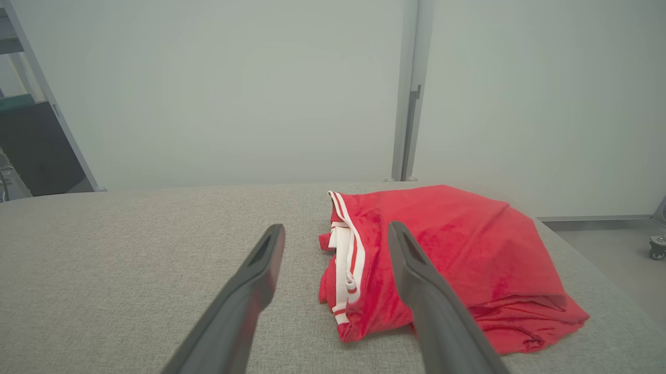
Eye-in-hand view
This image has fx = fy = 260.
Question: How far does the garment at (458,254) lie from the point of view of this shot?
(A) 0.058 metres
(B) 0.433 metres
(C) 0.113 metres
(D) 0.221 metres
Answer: (D) 0.221 metres

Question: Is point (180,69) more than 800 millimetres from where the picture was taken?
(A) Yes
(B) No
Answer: (B) No

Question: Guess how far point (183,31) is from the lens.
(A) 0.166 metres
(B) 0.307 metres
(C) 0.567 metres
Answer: (C) 0.567 metres

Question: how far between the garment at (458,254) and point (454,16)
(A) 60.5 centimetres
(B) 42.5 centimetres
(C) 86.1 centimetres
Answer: (A) 60.5 centimetres

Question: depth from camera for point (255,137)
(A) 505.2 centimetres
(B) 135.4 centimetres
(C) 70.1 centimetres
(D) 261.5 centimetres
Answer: (C) 70.1 centimetres

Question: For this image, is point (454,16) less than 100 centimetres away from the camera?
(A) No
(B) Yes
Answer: (B) Yes

